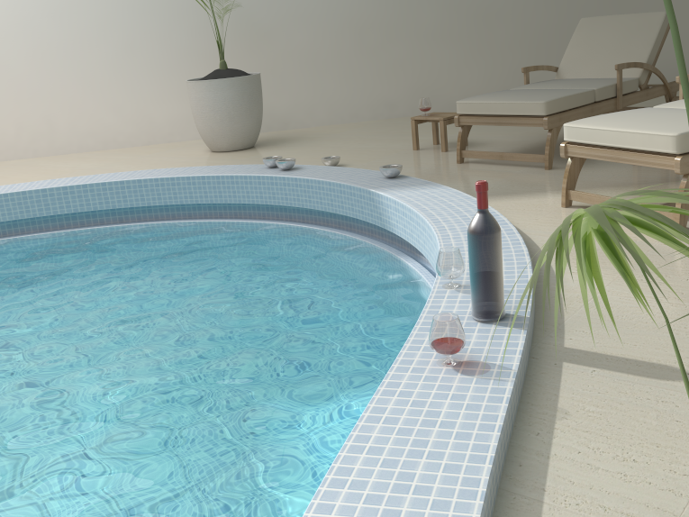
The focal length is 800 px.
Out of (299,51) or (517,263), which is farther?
(299,51)

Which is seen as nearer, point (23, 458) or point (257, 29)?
point (23, 458)

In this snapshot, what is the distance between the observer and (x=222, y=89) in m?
6.76

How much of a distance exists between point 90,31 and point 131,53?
1.41 ft

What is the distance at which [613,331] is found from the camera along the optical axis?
2.51 meters

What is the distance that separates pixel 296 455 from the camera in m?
2.49

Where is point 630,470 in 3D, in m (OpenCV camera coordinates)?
(0.63, 0.47, 1.79)

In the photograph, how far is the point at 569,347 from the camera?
7.99ft

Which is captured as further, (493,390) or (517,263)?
(517,263)

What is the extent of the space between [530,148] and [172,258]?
270 cm

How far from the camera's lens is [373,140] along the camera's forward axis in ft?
22.5

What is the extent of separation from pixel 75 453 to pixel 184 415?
14.9 inches

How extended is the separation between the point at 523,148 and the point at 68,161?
13.8 ft

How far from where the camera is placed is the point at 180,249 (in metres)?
4.98

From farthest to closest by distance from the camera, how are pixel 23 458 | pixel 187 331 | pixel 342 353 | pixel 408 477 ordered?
pixel 187 331, pixel 342 353, pixel 23 458, pixel 408 477

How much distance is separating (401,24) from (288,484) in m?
6.45

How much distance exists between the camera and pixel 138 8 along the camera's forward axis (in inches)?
301

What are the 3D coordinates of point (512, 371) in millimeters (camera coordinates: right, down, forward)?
(448, 300, 2134)

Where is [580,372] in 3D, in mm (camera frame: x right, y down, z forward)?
(667, 322, 2269)

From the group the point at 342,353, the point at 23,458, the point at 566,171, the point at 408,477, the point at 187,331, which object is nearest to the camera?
the point at 408,477

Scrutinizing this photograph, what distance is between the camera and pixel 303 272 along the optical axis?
429 centimetres

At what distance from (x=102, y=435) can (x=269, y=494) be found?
753mm

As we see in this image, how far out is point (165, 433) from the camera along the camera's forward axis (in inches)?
106
